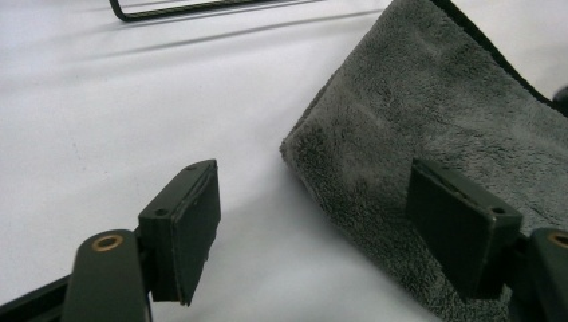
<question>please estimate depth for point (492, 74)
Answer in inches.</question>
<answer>6.6 inches or so.</answer>
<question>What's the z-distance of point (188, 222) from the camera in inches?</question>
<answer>2.8 inches from the camera.</answer>
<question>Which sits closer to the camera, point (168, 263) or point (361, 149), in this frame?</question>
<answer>That would be point (168, 263).</answer>
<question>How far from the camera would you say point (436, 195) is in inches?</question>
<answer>Roughly 3.3 inches.</answer>
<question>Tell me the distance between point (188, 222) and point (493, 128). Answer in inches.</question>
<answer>My estimate is 6.7 inches.</answer>
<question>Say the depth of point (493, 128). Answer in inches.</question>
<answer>6.3 inches from the camera.</answer>
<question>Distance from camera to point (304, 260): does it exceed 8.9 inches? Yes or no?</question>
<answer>no</answer>
